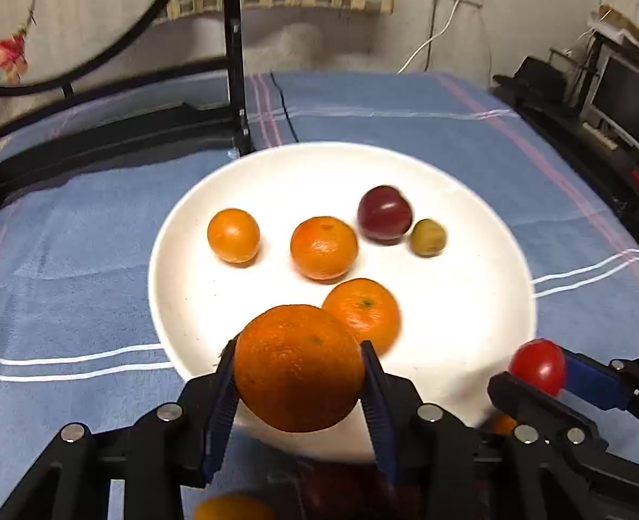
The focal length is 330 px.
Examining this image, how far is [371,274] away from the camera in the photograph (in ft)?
0.745

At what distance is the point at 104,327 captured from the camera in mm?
187

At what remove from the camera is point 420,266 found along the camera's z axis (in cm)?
23.4

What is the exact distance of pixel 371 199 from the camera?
0.228 m

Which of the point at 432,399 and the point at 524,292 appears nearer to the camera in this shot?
the point at 432,399

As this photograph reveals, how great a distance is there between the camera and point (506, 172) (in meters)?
0.341

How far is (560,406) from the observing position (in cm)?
8.7

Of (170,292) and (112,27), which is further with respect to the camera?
(112,27)

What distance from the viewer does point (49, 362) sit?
0.162m

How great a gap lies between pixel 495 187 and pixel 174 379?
0.346m

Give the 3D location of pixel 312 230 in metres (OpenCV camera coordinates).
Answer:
(-0.004, -0.018, 0.203)

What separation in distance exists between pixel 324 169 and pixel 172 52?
81.1cm

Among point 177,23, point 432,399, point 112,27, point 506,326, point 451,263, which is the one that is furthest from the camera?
point 177,23

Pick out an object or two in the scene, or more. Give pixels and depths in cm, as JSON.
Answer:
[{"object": "large mandarin", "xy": [298, 366], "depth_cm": 9.1}, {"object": "white plate", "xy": [491, 345], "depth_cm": 18.5}, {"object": "blue striped cloth", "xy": [50, 290], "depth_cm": 19.8}]

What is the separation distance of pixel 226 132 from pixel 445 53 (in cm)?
101.2

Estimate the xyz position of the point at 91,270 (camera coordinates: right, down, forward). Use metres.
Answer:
(-0.180, 0.007, 0.217)

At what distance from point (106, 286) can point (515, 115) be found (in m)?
0.612

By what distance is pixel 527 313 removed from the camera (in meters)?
0.181
